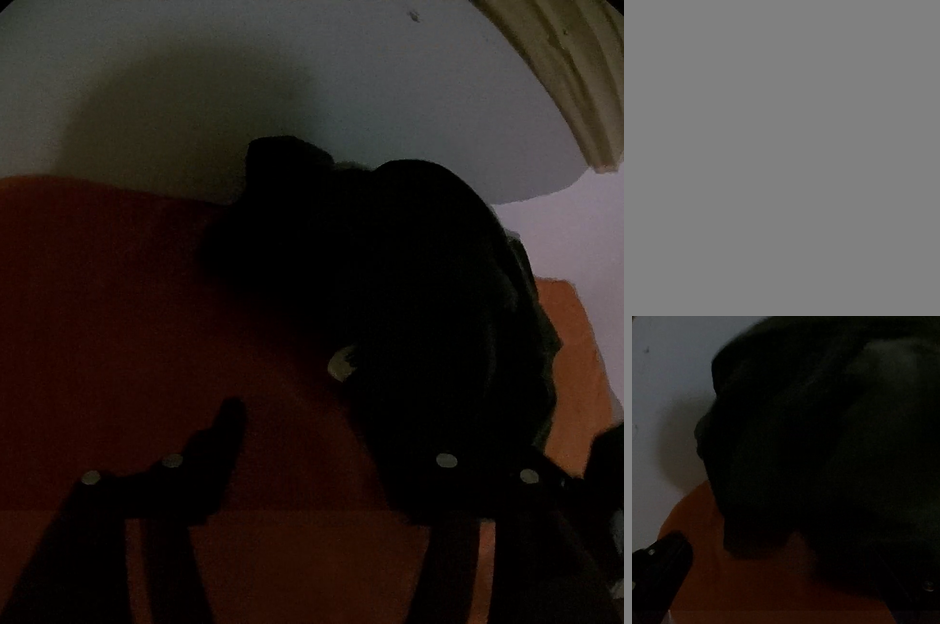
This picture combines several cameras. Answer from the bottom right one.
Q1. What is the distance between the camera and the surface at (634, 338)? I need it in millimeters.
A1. Roughly 218 mm.

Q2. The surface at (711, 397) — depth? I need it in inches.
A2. Looks like 13.3 in.

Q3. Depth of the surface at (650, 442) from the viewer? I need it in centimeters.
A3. It's roughly 35.5 cm from the lens.

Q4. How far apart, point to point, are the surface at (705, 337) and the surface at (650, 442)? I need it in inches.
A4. Close to 9.4 in.

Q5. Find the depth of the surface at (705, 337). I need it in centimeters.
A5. I'd say 26.1 cm.

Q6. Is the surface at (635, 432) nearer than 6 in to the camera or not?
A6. no

